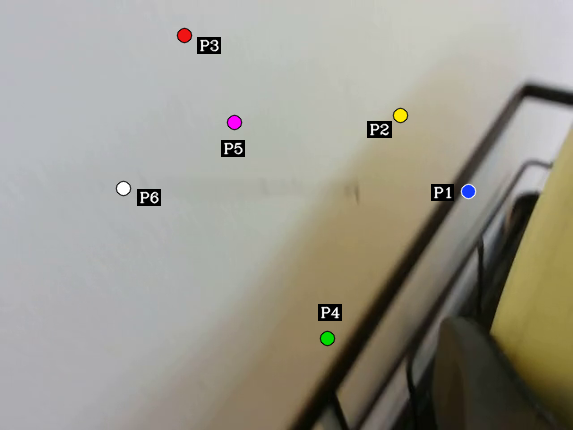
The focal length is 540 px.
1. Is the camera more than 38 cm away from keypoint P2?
No.
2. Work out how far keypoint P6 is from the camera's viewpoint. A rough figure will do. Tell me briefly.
Looks like 15 cm.
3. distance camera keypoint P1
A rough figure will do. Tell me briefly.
32 cm from the camera.
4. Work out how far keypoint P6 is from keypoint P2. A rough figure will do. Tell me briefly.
approx 14 cm
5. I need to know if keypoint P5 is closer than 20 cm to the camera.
Yes.
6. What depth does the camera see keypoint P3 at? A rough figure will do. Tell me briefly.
Close to 15 cm.
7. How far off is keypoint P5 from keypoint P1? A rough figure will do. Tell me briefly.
My estimate is 20 cm.
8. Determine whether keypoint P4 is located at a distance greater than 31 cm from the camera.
No.
